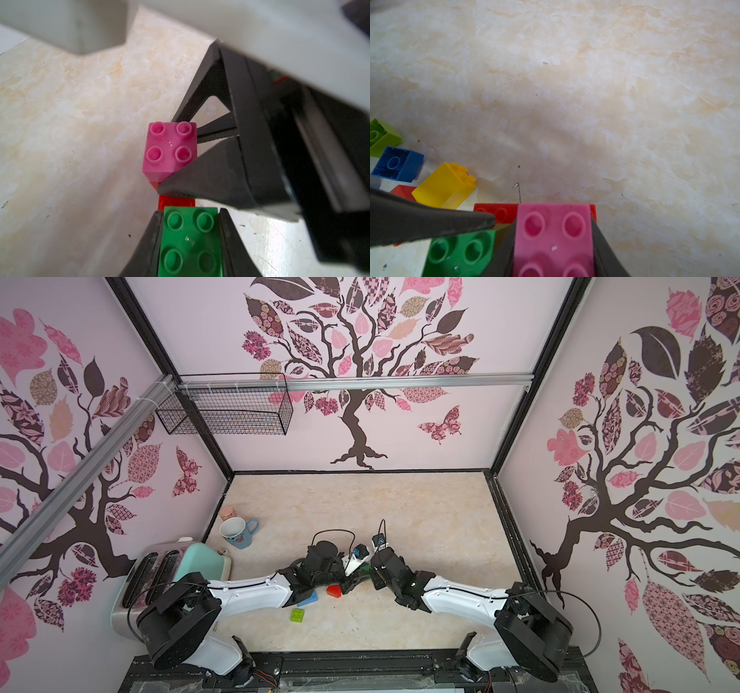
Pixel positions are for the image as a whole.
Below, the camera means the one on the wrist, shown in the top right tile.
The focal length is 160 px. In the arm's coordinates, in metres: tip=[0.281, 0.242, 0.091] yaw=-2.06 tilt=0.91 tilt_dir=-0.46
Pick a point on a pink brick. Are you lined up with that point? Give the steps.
Pink brick: at (553, 239)
Where the gripper would land if it went straight down: (554, 221)
Error right in the image ~ 0.001 m
Error up in the image ~ -0.005 m
Image right, in the arm's axes = (cos(yaw), sin(yaw)) = (cos(-2.06), sin(-2.06)) = (-0.470, -0.883)
Image up, in the arm's axes = (-sin(yaw), cos(yaw)) = (0.883, -0.470)
Move = error right * image right + error up * image up = 0.001 * (-0.470, -0.883) + (-0.005) * (0.883, -0.470) = (-0.005, 0.001) m
Target = tip + move = (0.281, 0.242) + (-0.005, 0.001) = (0.276, 0.243) m
Length of the move = sqrt((-0.005)**2 + 0.001**2) = 0.005 m
Lined up (within 0.02 m)? 0.005 < 0.02, so yes
